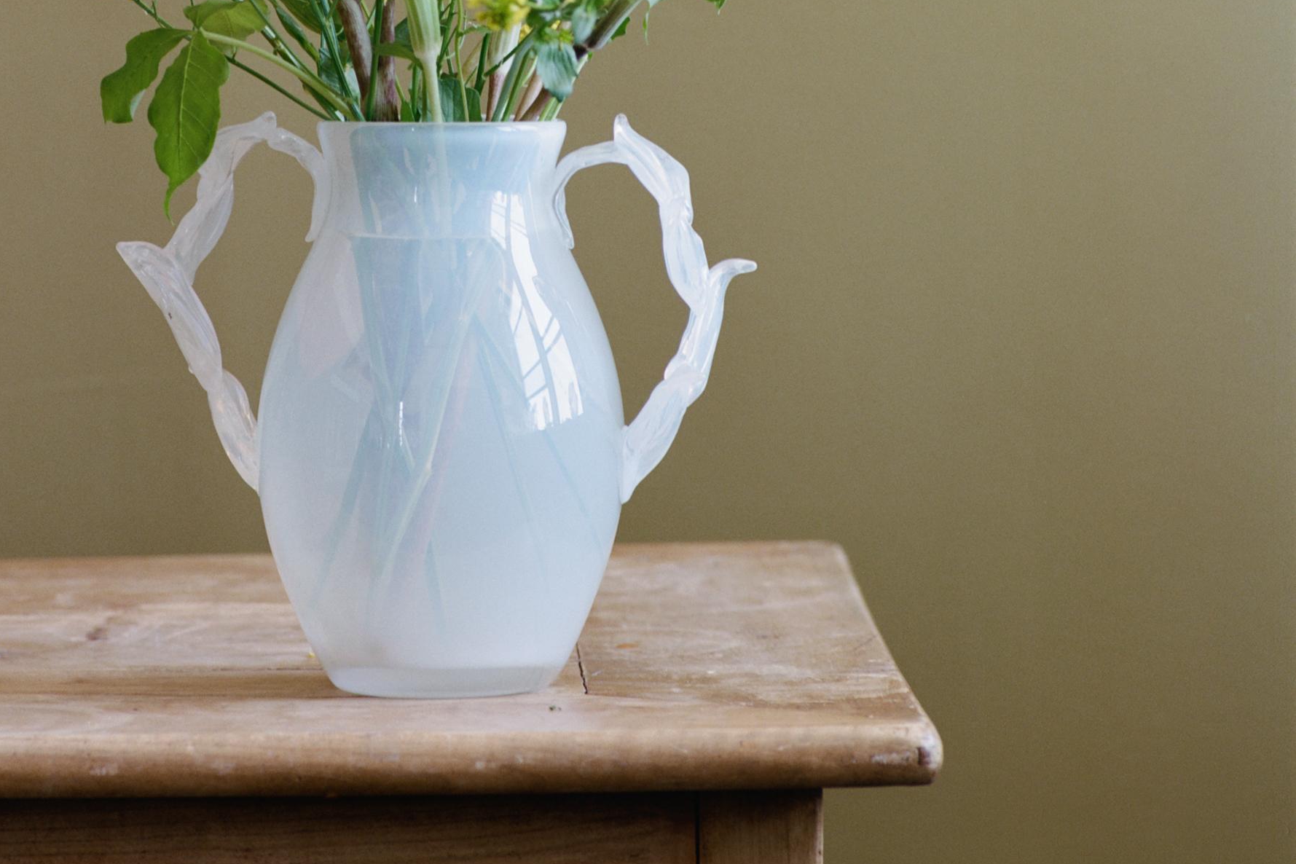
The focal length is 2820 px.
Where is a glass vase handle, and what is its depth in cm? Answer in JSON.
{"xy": [681, 274], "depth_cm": 134.6}
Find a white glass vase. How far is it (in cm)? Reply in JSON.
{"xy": [440, 395], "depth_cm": 127.4}
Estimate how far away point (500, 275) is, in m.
1.294
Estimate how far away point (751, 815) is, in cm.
123.5
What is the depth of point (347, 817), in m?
1.237
